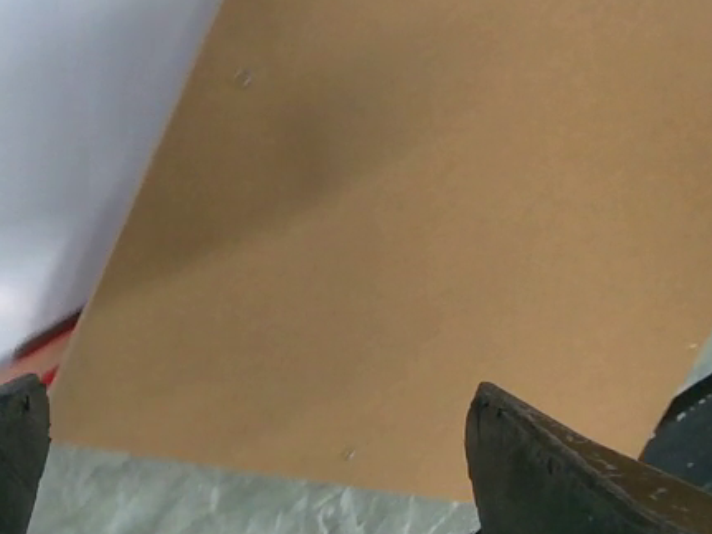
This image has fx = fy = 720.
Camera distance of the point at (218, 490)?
25.0 cm.
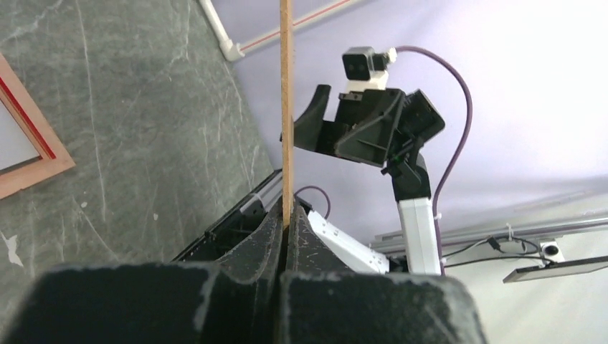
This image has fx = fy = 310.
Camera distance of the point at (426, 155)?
79.5 cm.
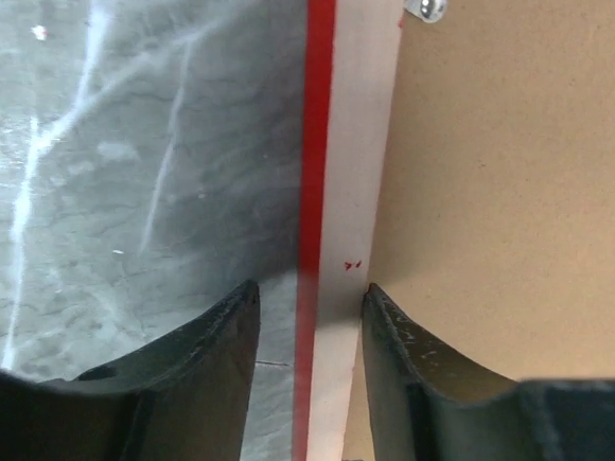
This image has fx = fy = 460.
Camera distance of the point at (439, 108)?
12.3 cm.
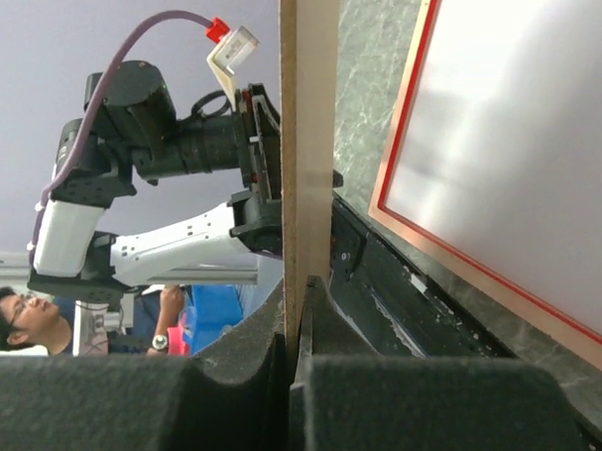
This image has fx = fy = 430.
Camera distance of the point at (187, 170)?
44.5 cm.
